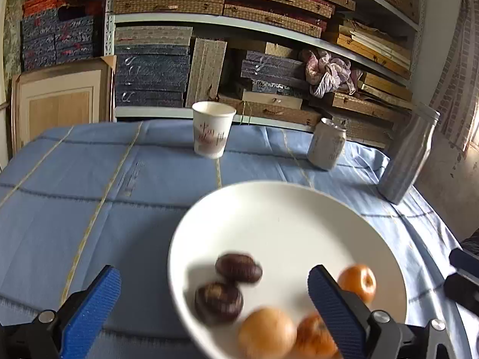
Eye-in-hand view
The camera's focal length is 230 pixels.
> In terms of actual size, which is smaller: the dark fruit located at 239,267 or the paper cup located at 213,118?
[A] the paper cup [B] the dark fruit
B
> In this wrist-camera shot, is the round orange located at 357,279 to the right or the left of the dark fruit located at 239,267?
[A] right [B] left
A
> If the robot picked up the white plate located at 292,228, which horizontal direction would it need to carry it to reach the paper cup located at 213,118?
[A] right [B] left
B
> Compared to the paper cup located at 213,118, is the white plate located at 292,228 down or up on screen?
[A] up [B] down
B
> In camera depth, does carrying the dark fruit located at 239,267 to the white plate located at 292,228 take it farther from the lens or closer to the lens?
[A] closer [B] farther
B
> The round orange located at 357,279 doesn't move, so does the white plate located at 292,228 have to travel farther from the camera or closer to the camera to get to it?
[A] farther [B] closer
B
